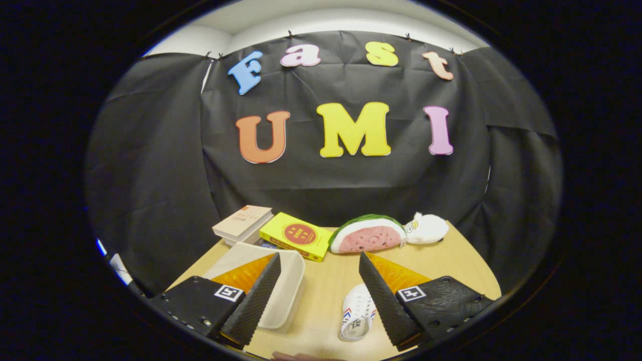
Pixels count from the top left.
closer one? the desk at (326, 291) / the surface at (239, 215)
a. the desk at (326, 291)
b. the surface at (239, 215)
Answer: a
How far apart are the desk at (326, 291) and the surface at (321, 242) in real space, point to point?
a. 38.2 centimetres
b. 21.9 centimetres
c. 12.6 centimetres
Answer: b
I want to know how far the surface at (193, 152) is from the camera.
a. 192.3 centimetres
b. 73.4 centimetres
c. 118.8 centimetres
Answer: b
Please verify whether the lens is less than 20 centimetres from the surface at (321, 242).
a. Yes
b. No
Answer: b
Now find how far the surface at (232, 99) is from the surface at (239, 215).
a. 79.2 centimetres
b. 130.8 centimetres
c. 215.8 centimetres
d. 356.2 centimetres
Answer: a
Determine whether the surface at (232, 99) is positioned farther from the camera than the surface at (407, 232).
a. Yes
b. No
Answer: a
